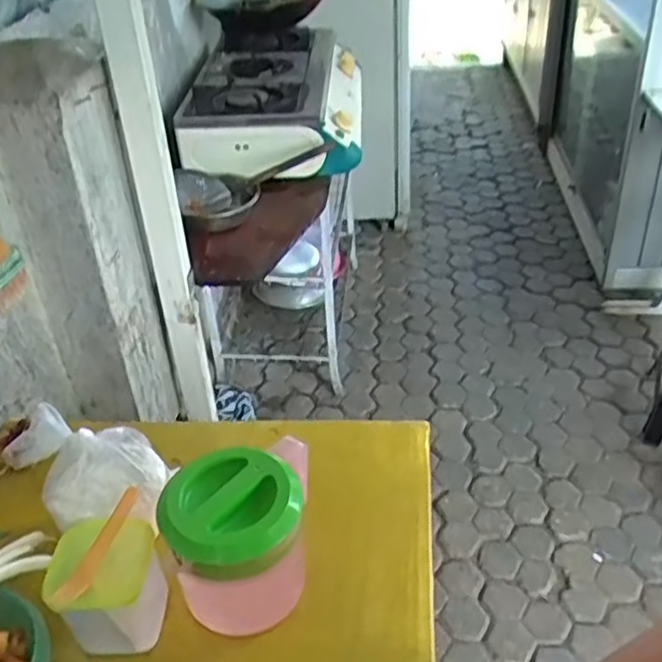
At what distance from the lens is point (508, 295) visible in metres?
2.447

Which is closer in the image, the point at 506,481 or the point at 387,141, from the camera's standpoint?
the point at 506,481

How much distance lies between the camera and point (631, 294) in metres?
2.461

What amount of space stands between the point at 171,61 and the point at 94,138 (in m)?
0.808

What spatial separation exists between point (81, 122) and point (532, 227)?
2180mm

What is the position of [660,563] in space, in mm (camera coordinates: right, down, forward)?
(749, 529, 1607)

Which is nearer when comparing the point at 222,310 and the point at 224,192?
the point at 224,192

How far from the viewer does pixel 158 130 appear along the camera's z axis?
1134 mm

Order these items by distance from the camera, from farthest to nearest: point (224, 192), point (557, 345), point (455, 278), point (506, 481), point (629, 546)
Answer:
point (455, 278) > point (557, 345) > point (506, 481) > point (629, 546) > point (224, 192)

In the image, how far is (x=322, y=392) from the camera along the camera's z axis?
2.079m

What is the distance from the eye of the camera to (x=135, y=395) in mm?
1285

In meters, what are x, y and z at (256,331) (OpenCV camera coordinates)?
(-0.241, 0.001, 2.293)

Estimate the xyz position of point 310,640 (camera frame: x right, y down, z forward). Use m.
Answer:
(-0.021, 0.305, 0.698)

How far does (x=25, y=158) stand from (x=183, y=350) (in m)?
0.519

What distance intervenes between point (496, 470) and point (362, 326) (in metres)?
0.716

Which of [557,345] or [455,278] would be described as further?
[455,278]

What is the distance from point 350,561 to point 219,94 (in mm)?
1130

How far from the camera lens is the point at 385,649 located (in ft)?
2.291

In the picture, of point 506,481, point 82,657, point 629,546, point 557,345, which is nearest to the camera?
point 82,657

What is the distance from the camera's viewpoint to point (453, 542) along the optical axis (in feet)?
5.485

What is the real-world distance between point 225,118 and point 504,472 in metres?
1.120

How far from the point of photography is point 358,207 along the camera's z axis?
9.128 feet

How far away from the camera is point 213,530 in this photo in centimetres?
65.0
